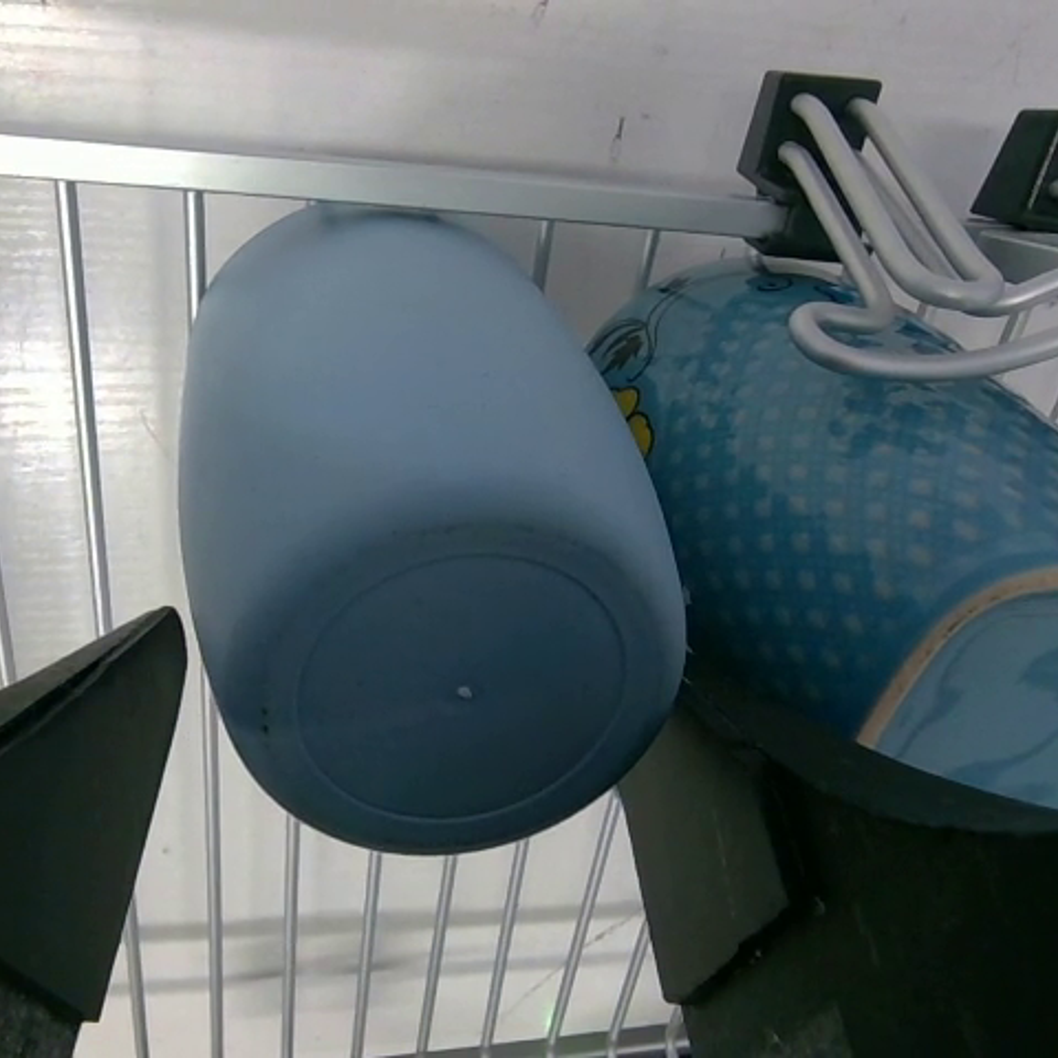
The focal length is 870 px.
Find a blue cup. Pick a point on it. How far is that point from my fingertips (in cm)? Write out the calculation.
Where the fingertips would meet: pixel (387, 631), depth ≈ 14.9 cm
Blue cup: pixel (437, 611), depth ≈ 9.2 cm
Forward = object depth − fingertip depth = 9.2 − 14.9 = -5.7 cm
Right of the fingertips ≈ 0.7 cm
Down from the fingertips ≈ -0.9 cm
Straight-line distance = √(forward² + right² + down²) = √((-5.7)² + 0.7² + (-0.9)²) = 5.8 cm
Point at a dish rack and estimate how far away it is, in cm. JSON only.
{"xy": [649, 219], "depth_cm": 15.7}
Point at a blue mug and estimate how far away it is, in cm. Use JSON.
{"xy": [893, 541], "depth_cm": 11.1}
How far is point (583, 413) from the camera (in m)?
0.10
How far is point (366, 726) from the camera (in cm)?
9.8
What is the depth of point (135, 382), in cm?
22.6
